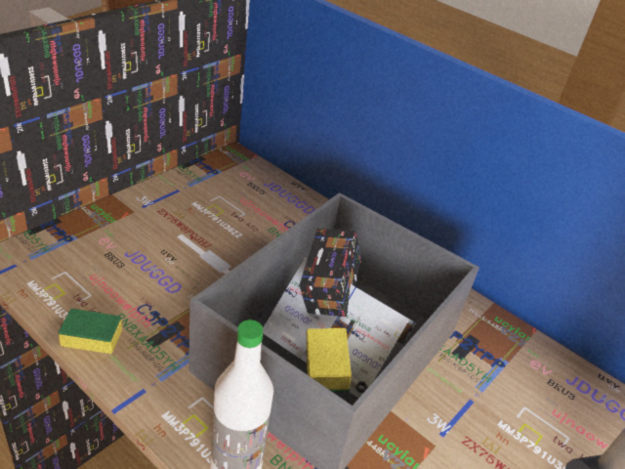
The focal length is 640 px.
[request] Based on this photo, what's the distance between the bottle at (241, 405) and the sponge at (328, 358)?
[reply] 20.8cm
[request] Estimate the camera's range to the box at (330, 272).
[reply] 103.2cm
[request] Which is the more distant of the point at (376, 330) and the point at (332, 79)?
[reply] the point at (332, 79)
